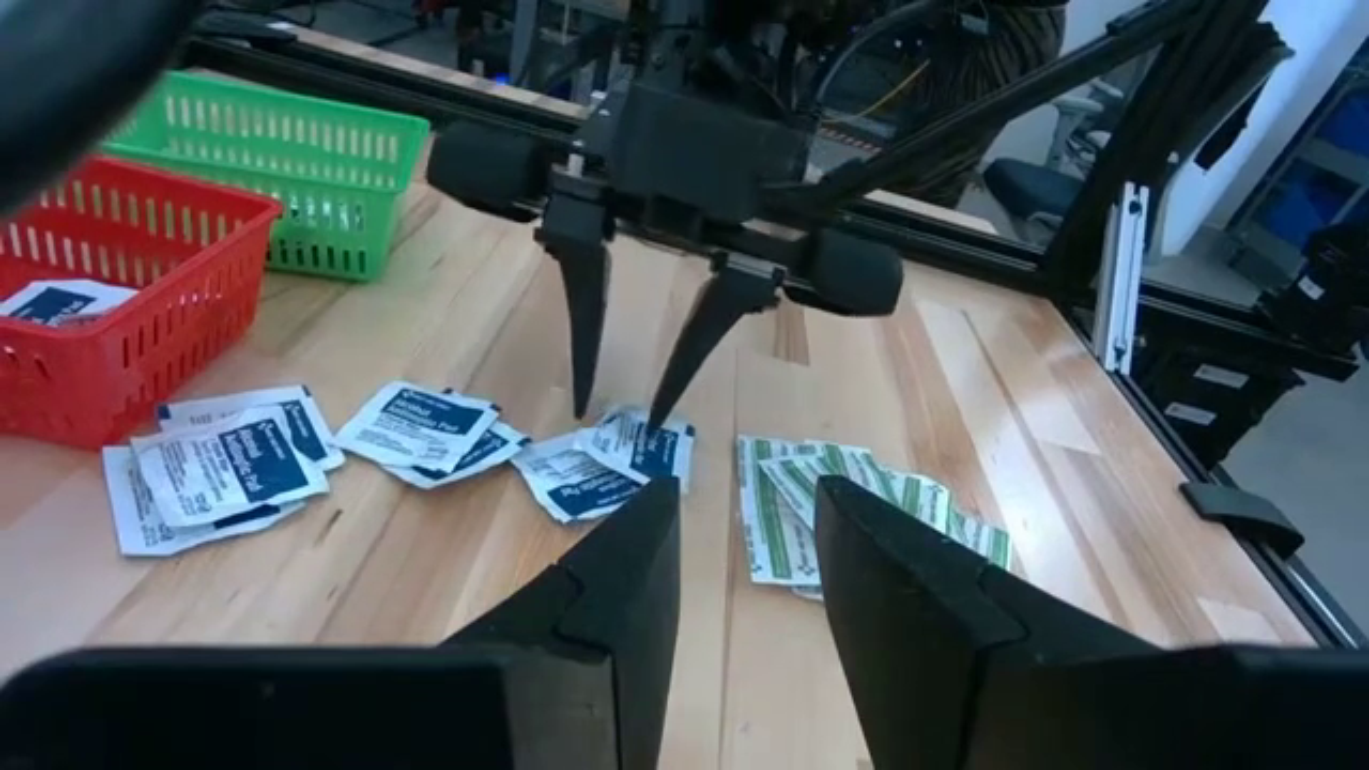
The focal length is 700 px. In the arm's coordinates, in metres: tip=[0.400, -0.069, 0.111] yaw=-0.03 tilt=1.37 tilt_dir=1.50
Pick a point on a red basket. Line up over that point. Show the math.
Red basket: at (140, 227)
Where the gripper would land: below the picture
Error right in the picture ≈ -0.232 m
Error up in the picture ≈ 0.196 m
Picture right, in the arm's axes = (cos(yaw), sin(yaw)) = (cos(-0.03), sin(-0.03)) = (1.000, -0.030)
Picture up, in the arm's axes = (-sin(yaw), cos(yaw)) = (0.030, 1.000)
Move = error right × picture right + error up × picture up = -0.232 × (1.000, -0.030) + 0.196 × (0.030, 1.000) = (-0.226, 0.203) m
Target = tip + move = (0.400, -0.069) + (-0.226, 0.203) = (0.174, 0.134) m
Length of the move = √((-0.226)² + 0.203²) = 0.304 m
Already lined up (within 0.02 m)? 0.304 ≥ 0.02, so no
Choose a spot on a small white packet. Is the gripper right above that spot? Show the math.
Small white packet: at (416, 428)
Where the gripper would land: below the picture
Error right in the picture ≈ -0.099 m
Error up in the picture ≈ 0.141 m
Picture right, in the arm's axes = (cos(yaw), sin(yaw)) = (cos(-0.03), sin(-0.03)) = (1.000, -0.030)
Picture up, in the arm's axes = (-sin(yaw), cos(yaw)) = (0.030, 1.000)
Move = error right × picture right + error up × picture up = -0.099 × (1.000, -0.030) + 0.141 × (0.030, 1.000) = (-0.095, 0.144) m
Target = tip + move = (0.400, -0.069) + (-0.095, 0.144) = (0.305, 0.075) m
Length of the move = √((-0.095)² + 0.144²) = 0.173 m
Lined up (within 0.02 m)? 0.173 ≥ 0.02, so no
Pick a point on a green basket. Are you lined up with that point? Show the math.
Green basket: at (321, 152)
Where the gripper would land: below the picture
Error right in the picture ≈ -0.214 m
Error up in the picture ≈ 0.322 m
Picture right, in the arm's axes = (cos(yaw), sin(yaw)) = (cos(-0.03), sin(-0.03)) = (1.000, -0.030)
Picture up, in the arm's axes = (-sin(yaw), cos(yaw)) = (0.030, 1.000)
Move = error right × picture right + error up × picture up = -0.214 × (1.000, -0.030) + 0.322 × (0.030, 1.000) = (-0.204, 0.328) m
Target = tip + move = (0.400, -0.069) + (-0.204, 0.328) = (0.196, 0.259) m
Length of the move = √((-0.204)² + 0.328²) = 0.386 m
Lined up (within 0.02 m)? 0.386 ≥ 0.02, so no
